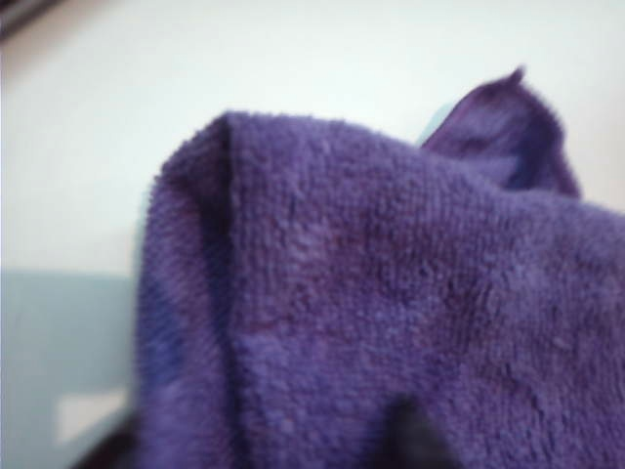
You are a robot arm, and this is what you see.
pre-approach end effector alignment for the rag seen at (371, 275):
right 2.1 cm and up 2.3 cm
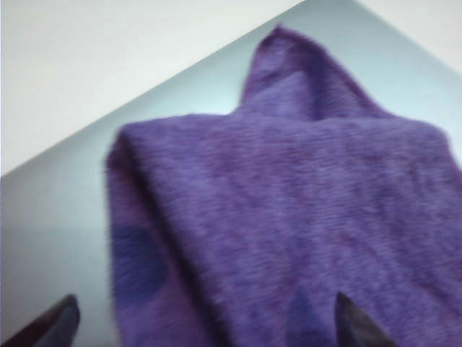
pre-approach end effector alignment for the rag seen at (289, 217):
right 2.9 cm and up 0.2 cm
